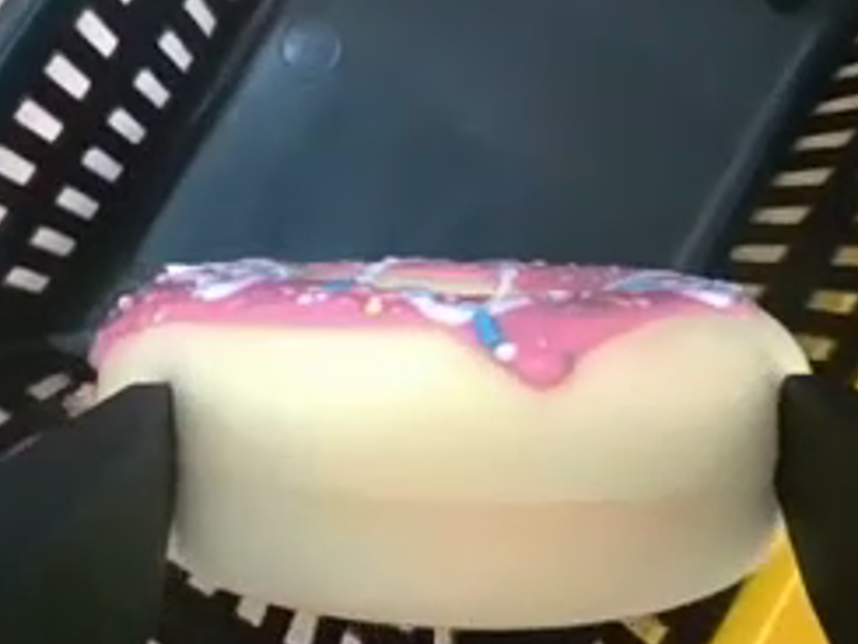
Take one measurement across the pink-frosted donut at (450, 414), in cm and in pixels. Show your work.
True size: about 5.2 cm
Edge pixels: (181, 439), (776, 456)
Size in the image = sqrt((776 - 181)^2 + (456 - 439)^2) = 595 px
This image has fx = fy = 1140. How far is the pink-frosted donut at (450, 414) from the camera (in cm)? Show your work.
Depth = focal length * true size / size in the image = 1140 * 5.2 / 595 = 10.0 cm
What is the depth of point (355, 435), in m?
0.092
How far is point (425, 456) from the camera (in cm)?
9.1
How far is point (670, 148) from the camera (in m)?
0.195
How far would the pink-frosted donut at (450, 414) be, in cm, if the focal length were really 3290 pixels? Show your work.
Depth = focal length * true size / size in the image = 3290 * 5.2 / 595 = 28.8 cm
